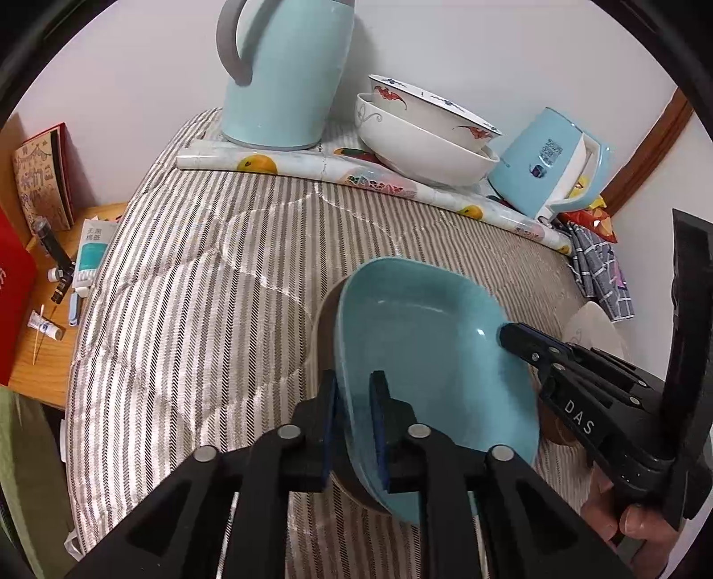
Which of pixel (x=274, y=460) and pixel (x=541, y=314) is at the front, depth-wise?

Pixel (x=274, y=460)

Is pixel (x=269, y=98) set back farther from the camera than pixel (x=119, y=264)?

Yes

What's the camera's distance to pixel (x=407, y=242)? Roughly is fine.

247 millimeters

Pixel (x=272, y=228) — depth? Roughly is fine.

206 millimeters

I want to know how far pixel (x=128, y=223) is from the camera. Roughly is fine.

165 millimeters

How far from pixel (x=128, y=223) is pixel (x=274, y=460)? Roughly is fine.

226 millimeters

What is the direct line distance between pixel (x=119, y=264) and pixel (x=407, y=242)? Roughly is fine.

249 millimeters

